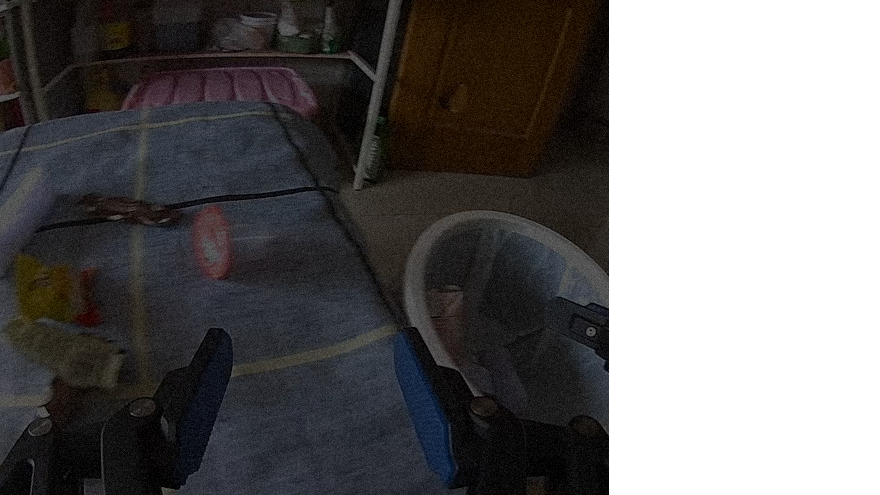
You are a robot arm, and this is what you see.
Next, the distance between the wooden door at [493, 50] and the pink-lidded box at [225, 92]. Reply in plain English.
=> 36.5 in
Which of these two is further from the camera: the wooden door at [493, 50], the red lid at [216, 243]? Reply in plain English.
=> Farther: the wooden door
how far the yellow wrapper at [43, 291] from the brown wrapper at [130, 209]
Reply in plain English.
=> ~4.3 in
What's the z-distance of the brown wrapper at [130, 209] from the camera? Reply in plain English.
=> Around 10.8 in.
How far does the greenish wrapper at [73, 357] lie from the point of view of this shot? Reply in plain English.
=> The greenish wrapper at [73, 357] sits about 6.5 in away.
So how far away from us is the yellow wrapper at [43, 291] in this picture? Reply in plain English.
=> The depth is 7.2 in.
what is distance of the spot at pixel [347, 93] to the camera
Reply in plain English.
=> It's 51.4 in away.
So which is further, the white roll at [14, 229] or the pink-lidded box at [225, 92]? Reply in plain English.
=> The pink-lidded box, it's more distant.
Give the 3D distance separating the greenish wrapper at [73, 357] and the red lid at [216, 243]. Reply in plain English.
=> Estimated: 4.4 in.
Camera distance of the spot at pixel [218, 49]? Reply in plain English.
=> I'd say 41.6 in.
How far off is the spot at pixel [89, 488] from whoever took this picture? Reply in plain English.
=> Roughly 5.2 in.
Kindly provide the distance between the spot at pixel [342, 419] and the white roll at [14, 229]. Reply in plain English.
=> Looks like 11.0 in.
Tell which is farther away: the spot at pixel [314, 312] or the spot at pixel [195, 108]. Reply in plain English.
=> It would be the spot at pixel [195, 108].
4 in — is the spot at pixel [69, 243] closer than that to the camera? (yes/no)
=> No.
